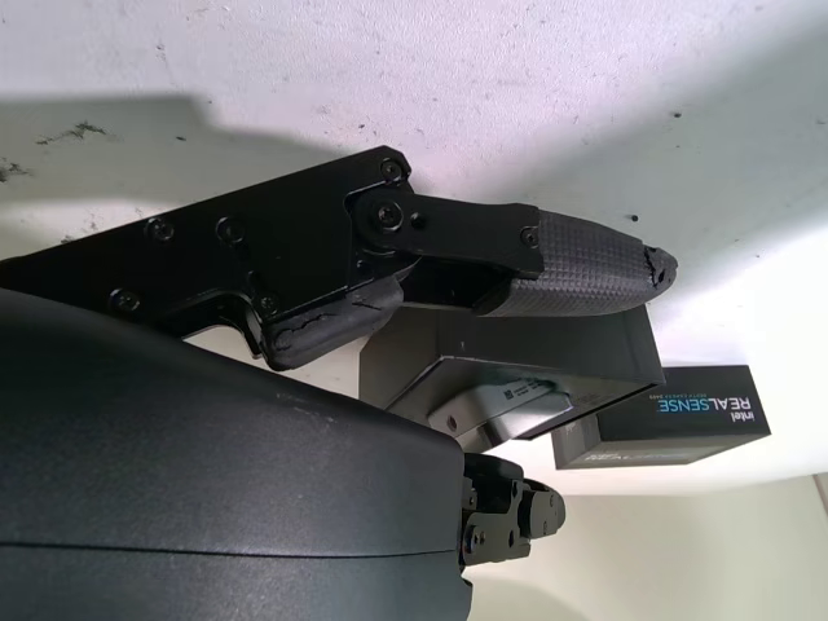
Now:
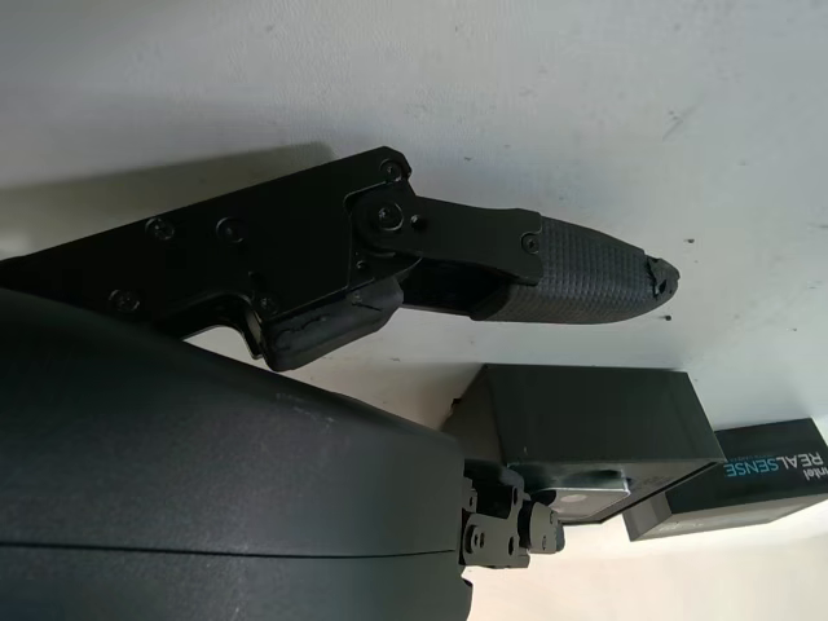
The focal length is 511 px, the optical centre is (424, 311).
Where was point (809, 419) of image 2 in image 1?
[746, 366]
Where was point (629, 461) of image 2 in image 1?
[568, 373]
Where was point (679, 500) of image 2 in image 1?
[610, 427]
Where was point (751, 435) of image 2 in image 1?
[689, 375]
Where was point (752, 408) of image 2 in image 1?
[696, 347]
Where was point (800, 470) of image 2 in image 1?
[728, 412]
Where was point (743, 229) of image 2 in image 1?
[738, 117]
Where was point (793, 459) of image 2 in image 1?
[724, 402]
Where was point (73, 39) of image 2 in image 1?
out of view
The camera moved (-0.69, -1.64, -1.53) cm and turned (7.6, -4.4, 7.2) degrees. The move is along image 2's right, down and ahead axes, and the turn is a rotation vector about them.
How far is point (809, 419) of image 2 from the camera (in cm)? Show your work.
Same point in image 1: (746, 366)
Lens distortion: small
Without the rotation = (746, 366) rotated by (-7.6, 4.4, -7.2) degrees = (820, 394)
Shift in y = 394 - 419 = -25 px
Pixels from centre = 394 - 311 = 83 px
Depth = (focal length * move down - pixels from centre * move ahead) / shift = (511 * (-1.64) - 83 * (-1.53)) / (-25) = (-838.04 - (-126.99)) / (-25) = -711.05 / (-25) = 28.4 cm
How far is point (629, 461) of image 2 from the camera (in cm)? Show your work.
Same point in image 1: (568, 373)
Lens distortion: small
Without the rotation = (568, 373) rotated by (-7.6, 4.4, -7.2) degrees = (627, 423)
Shift in y = 423 - 461 = -38 px
Pixels from centre = 423 - 311 = 112 px
Depth = (focal length * move down - pixels from centre * move ahead) / shift = (511 * (-1.64) - 112 * (-1.53)) / (-38) = (-838.04 - (-171.36)) / (-38) = -666.68 / (-38) = 17.5 cm
